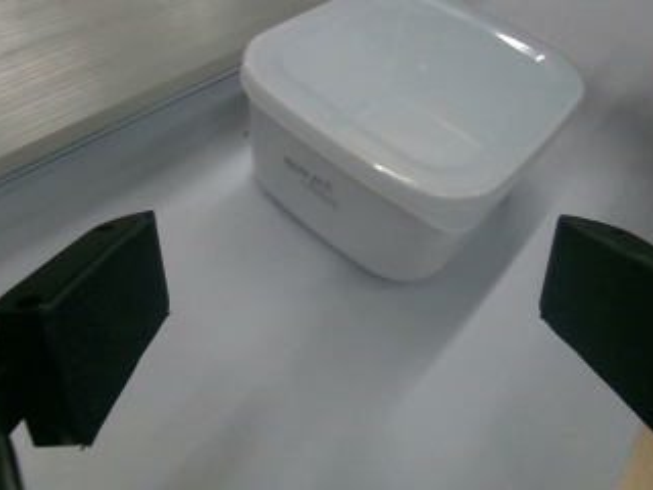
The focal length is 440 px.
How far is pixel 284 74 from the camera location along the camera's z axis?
16.4 centimetres

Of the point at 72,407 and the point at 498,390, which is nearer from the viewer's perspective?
the point at 72,407

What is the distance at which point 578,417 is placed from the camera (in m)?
0.170

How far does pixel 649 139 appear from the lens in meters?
0.283

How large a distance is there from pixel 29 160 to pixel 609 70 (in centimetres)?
37.4

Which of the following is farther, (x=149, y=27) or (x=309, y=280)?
(x=149, y=27)

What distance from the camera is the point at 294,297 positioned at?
183mm

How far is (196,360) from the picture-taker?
16.2 cm

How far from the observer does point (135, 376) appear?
0.512 feet

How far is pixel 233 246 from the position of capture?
19.3 centimetres

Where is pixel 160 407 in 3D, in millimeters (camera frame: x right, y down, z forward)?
(-57, 56, 151)

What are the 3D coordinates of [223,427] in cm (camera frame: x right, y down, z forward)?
(-3.5, 6.2, 15.0)

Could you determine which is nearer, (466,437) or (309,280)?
(466,437)

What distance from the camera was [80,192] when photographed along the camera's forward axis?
0.651 ft

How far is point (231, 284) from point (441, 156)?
0.316ft

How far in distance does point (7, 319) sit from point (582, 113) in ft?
1.066

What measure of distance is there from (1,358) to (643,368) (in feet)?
0.341

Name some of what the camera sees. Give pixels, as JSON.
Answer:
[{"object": "box", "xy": [413, 113]}]
